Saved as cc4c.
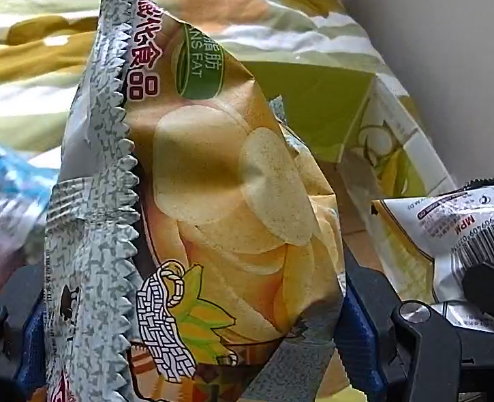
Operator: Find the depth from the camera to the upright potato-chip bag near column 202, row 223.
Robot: It's about 71mm away.
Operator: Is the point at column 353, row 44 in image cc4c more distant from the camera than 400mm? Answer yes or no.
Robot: Yes
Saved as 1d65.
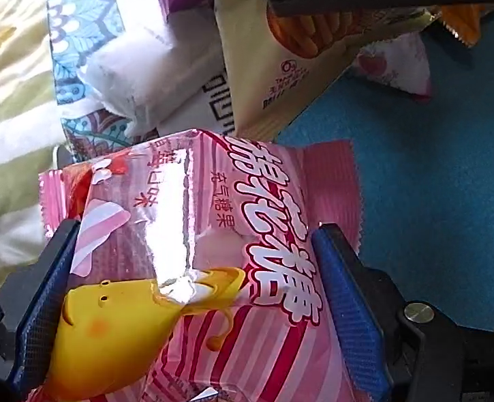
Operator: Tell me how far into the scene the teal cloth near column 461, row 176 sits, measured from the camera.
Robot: 225mm.
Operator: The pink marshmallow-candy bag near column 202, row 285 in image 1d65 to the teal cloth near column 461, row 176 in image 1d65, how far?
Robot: My estimate is 194mm.
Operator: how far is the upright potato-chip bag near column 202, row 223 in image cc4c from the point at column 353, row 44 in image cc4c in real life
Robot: 1044mm
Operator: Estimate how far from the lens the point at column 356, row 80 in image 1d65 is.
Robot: It's about 257mm away.
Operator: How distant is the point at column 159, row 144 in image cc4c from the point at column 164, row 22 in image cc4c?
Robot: Around 25mm, point to point.
